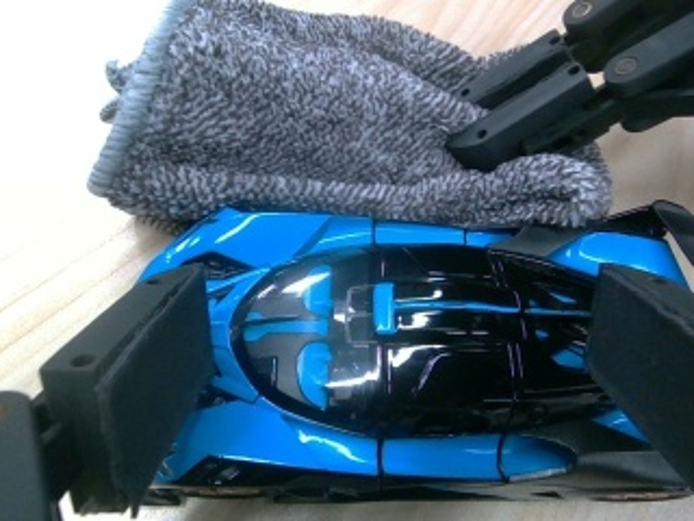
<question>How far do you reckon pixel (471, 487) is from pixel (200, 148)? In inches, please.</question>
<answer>Roughly 3.9 inches.</answer>
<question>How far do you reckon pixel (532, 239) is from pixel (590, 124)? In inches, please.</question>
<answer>Roughly 1.4 inches.</answer>
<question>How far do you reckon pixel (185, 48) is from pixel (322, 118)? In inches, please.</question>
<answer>Roughly 1.4 inches.</answer>
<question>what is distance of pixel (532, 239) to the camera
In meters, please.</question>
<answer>Roughly 0.119 meters.</answer>
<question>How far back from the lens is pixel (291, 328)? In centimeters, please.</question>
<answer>Roughly 10.4 centimeters.</answer>
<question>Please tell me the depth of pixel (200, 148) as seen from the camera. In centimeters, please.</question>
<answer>Roughly 11.9 centimeters.</answer>
